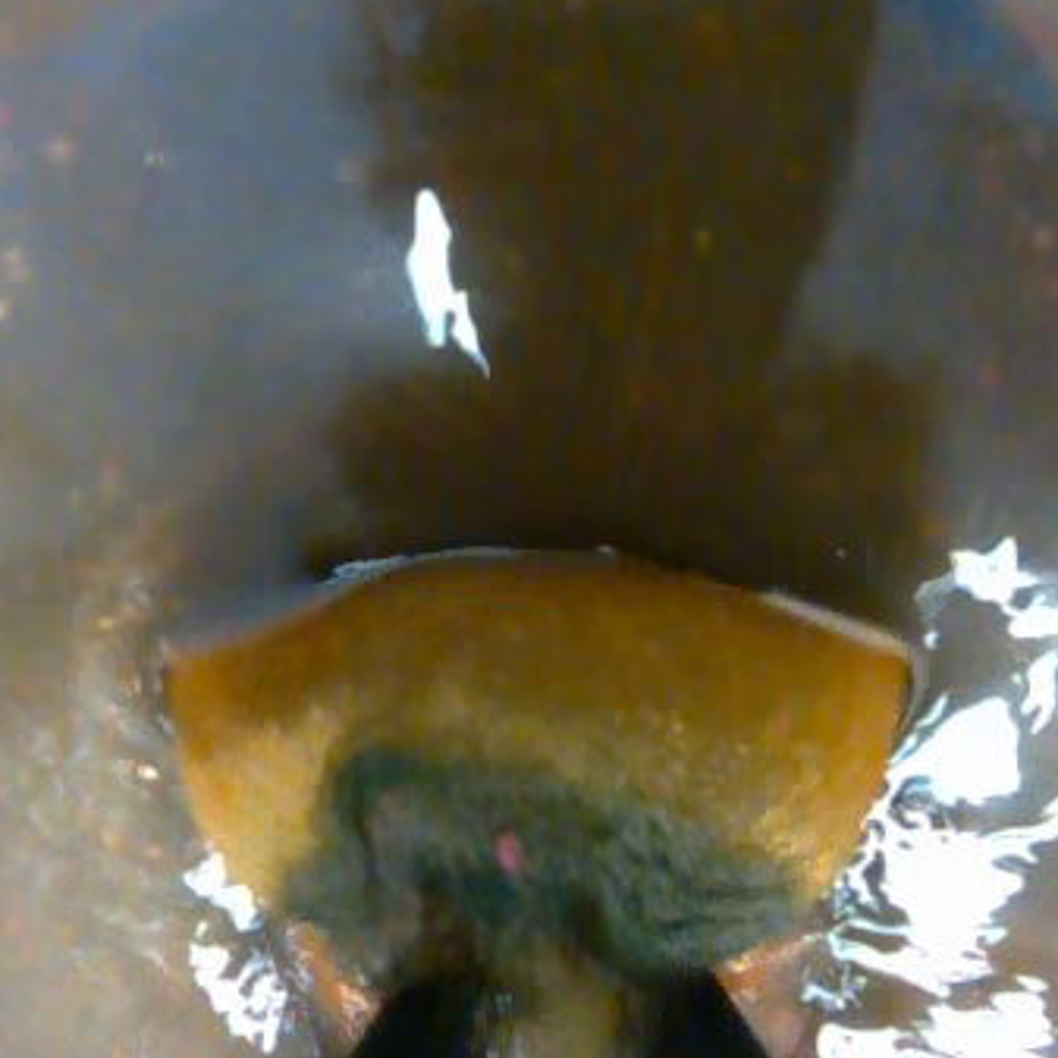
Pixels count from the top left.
Tip to tip, the sponge located at (x=535, y=736) measures about 6 centimeters.
The range from the camera to the sponge located at (x=535, y=736) is 7 centimeters.
The real width of the sponge located at (x=535, y=736) is roughly 3 centimeters.
